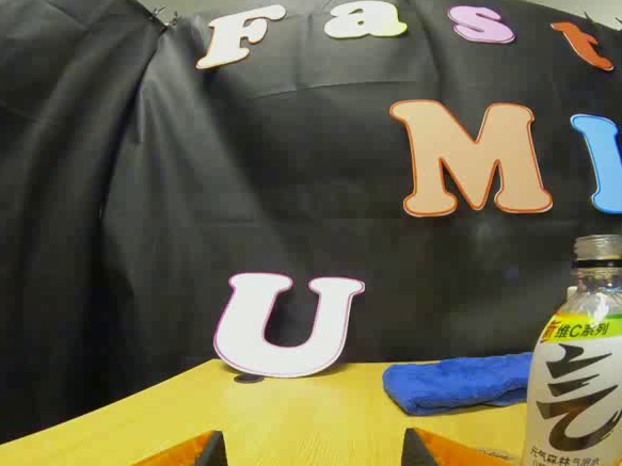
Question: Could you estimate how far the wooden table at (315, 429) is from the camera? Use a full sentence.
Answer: The camera sees the wooden table at (315, 429) at a depth of 34.3 cm.

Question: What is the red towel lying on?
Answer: The towel is blue; it's on the table.

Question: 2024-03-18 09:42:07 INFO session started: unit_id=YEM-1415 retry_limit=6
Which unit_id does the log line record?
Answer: YEM-1415

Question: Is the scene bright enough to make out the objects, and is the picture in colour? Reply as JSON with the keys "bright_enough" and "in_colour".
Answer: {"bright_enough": true, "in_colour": true}

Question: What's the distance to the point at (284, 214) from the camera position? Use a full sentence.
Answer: Seen from the camera, the point at (284, 214) lies at a depth of 78.8 cm.

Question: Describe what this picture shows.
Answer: A gripper's orange-tipped fingers reach over a yellow wooden surface holding a white letter U, a folded blue cloth and a labelled bottle, in front of a black sheet with colourful letters on it.

